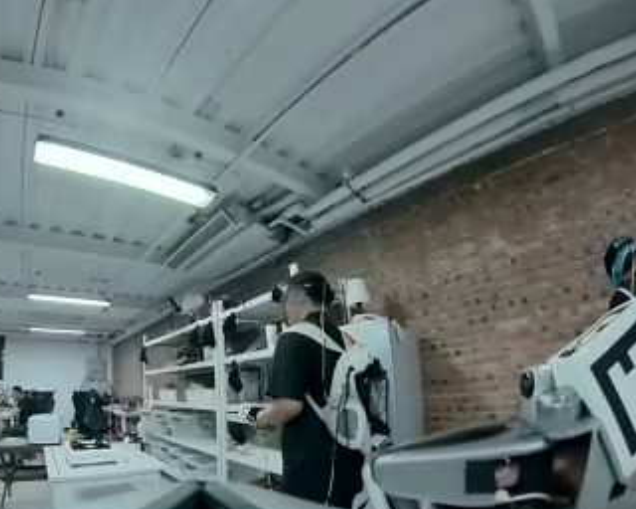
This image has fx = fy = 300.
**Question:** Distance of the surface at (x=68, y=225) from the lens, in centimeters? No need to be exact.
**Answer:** The depth is 240 centimeters.

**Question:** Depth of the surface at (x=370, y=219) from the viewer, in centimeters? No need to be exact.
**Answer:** Roughly 266 centimeters.

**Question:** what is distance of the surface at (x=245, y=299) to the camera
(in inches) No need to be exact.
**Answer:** It's 133 inches away.

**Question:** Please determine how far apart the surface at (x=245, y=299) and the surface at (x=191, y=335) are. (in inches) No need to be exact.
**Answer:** I get 32 inches.

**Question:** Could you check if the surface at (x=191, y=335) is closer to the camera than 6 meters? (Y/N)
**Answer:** Y

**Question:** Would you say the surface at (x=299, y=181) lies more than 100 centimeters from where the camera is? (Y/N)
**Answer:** Y

